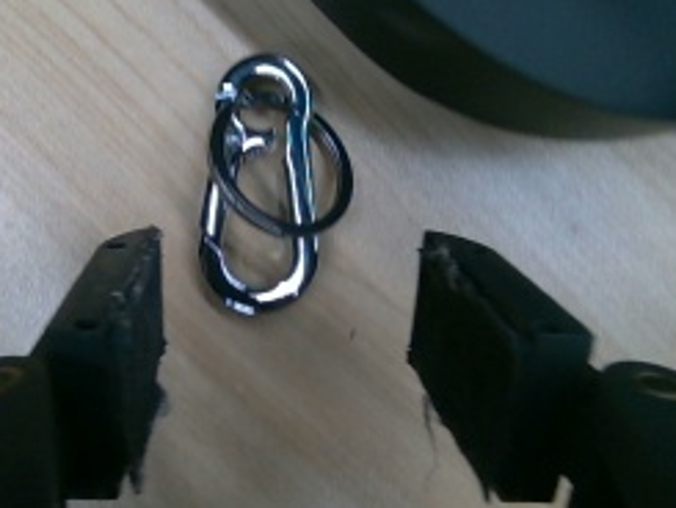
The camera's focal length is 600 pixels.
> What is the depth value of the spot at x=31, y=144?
111 mm
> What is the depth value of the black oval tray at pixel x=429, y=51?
107 mm
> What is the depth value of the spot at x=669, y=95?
138 mm
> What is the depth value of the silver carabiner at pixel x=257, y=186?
122 mm
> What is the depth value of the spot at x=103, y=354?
66 mm
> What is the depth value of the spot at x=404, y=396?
133 mm
